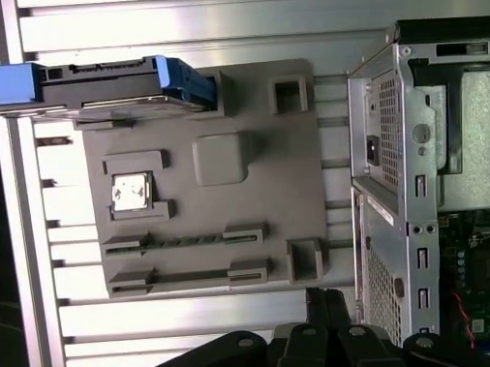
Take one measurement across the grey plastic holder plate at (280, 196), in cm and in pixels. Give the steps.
Actual size ≈ 21.5 cm
Edge pixels: (92, 190), (319, 166)
Apparent size = sqrt((319 - 92)^2 + (190 - 166)^2) = 228 px
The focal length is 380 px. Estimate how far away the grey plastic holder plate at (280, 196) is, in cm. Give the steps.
Distance from the camera = focal length * actual size / apparent size = 380 * 21.5 / 228 = 35.8 cm
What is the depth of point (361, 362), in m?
0.092
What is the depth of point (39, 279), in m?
0.374
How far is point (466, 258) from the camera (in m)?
0.359
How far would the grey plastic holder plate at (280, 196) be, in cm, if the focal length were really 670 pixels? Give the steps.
Distance from the camera = focal length * actual size / apparent size = 670 * 21.5 / 228 = 63.2 cm
